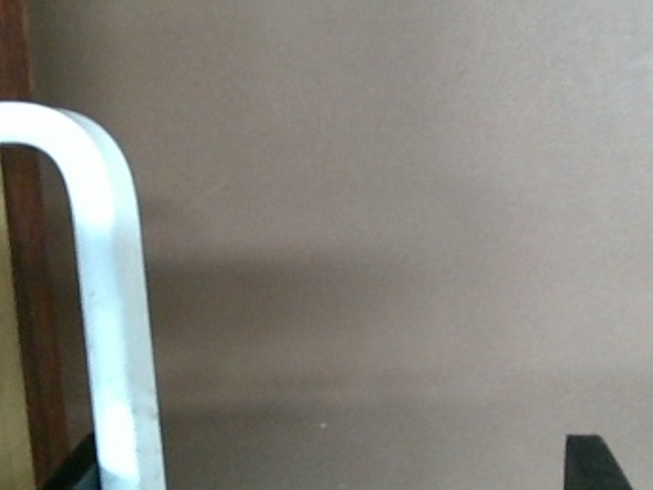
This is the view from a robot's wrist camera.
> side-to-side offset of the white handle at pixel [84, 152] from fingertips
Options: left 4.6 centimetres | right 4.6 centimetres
left 4.6 centimetres
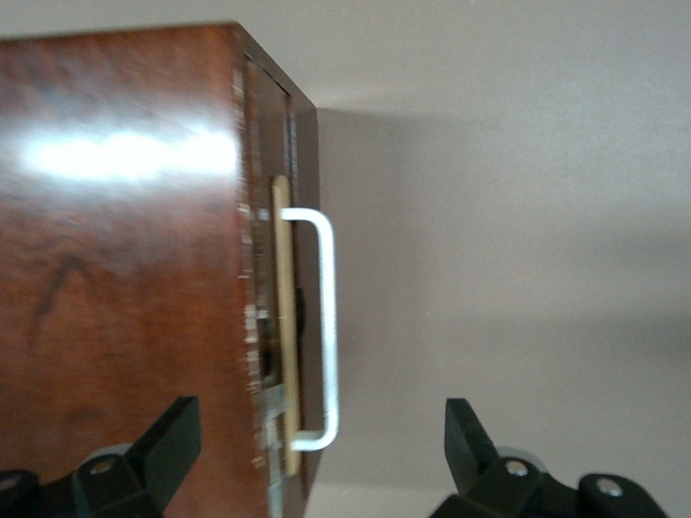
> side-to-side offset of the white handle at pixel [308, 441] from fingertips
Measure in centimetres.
left 1.7 centimetres
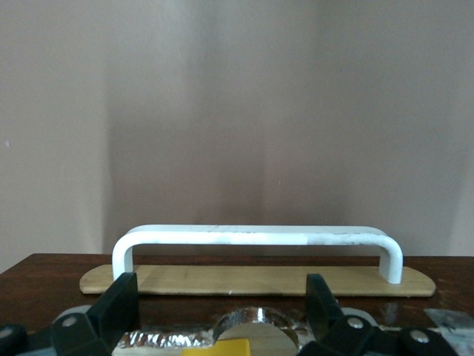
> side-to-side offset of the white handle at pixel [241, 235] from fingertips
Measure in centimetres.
right 1.1 centimetres
